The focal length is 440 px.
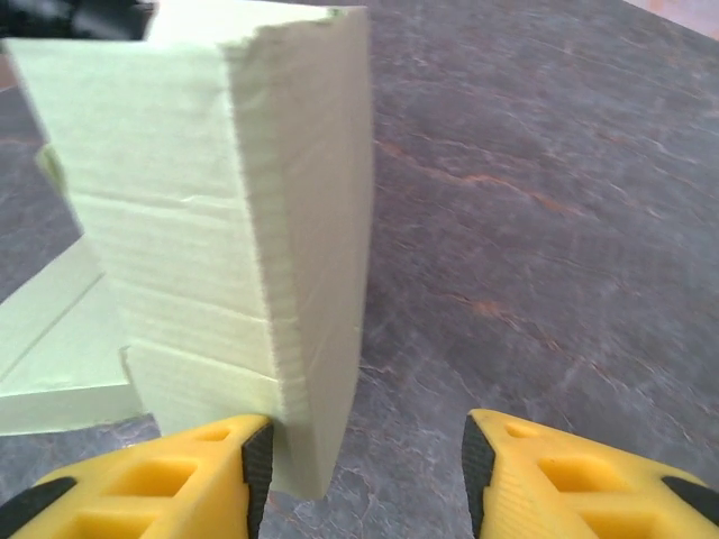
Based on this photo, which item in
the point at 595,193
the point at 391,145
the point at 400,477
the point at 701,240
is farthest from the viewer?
the point at 391,145

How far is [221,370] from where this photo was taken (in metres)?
0.095

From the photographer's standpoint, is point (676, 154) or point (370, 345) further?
point (676, 154)

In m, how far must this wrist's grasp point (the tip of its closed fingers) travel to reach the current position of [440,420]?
0.166

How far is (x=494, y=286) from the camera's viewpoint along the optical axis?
0.943 ft

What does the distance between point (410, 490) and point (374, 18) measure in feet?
1.567

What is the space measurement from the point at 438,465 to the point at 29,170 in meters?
0.458

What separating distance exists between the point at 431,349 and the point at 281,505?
0.121m

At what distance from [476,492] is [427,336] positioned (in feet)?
0.626

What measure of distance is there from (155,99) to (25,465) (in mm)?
298

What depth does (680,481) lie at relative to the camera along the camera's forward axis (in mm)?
63

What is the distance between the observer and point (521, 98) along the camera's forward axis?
387mm

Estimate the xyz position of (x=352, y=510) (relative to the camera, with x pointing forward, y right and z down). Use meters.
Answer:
(0.227, -0.006, 0.127)

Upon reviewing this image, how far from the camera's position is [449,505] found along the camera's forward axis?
0.729ft

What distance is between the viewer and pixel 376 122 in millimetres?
394

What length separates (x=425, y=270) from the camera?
30.2cm

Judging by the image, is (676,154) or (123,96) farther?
(676,154)

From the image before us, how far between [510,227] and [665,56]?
247 mm

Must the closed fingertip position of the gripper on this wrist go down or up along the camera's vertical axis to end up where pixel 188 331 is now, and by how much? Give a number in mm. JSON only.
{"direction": "up", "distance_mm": 21}

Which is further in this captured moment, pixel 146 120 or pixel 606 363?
pixel 606 363

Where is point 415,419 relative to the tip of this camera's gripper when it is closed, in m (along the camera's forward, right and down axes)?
(0.155, 0.028, 0.052)

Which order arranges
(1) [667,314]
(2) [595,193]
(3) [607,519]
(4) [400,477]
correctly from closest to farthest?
(3) [607,519] → (4) [400,477] → (1) [667,314] → (2) [595,193]

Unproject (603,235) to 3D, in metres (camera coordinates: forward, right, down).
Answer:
(0.298, 0.164, -0.021)

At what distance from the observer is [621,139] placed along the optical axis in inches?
13.56

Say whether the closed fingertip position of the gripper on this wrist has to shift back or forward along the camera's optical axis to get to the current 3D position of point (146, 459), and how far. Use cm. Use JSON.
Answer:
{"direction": "back", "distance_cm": 2.3}

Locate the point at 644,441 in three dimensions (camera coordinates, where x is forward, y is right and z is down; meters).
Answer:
(0.226, 0.146, 0.092)

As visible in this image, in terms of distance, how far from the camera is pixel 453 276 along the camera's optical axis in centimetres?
29.6
